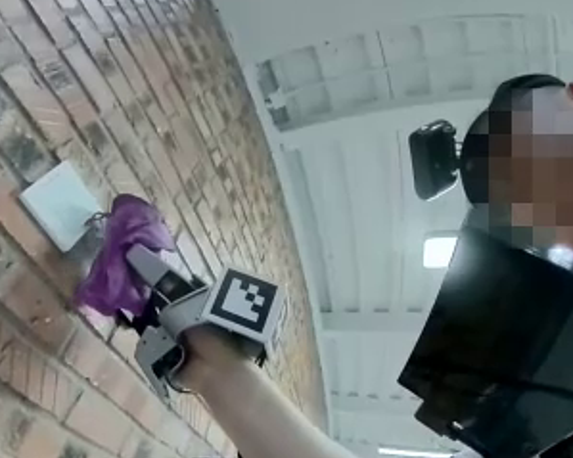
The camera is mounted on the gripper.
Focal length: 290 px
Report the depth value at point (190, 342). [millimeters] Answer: Looks like 253 mm.
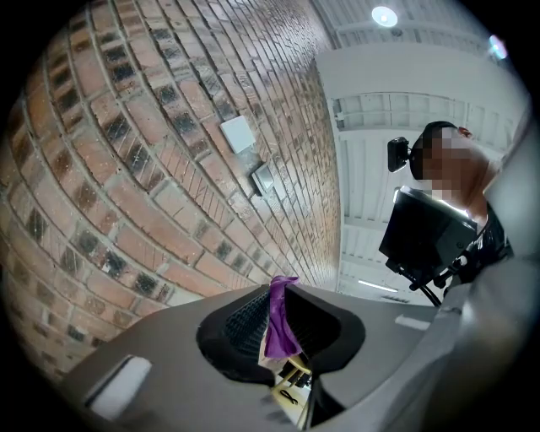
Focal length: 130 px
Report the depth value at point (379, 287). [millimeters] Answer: Looks like 2647 mm.
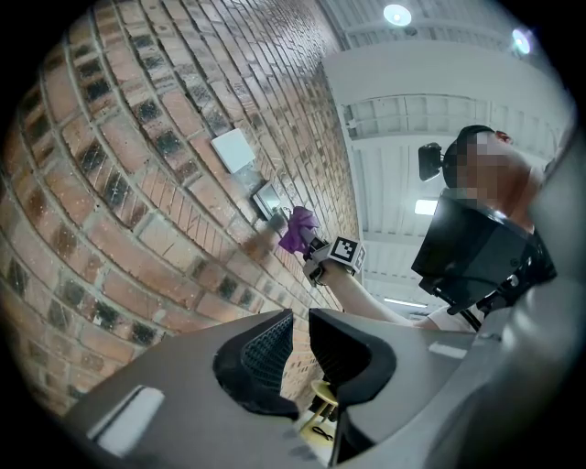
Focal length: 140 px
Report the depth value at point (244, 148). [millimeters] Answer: Looks like 307 mm.
